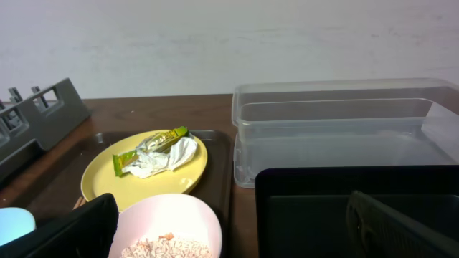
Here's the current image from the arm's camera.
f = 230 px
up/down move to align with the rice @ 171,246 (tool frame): down by 5.8 inches
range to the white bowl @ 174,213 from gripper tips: 7.6 inches
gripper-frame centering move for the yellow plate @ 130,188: left by 5.6 inches / down by 5.8 inches
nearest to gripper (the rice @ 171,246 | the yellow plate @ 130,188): the rice
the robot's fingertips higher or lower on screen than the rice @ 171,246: higher
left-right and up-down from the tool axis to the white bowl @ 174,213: left by 2.4 inches / down by 5.1 inches
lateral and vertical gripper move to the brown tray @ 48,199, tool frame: left by 10.2 inches / down by 6.3 inches
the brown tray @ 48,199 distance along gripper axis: 7.3 inches
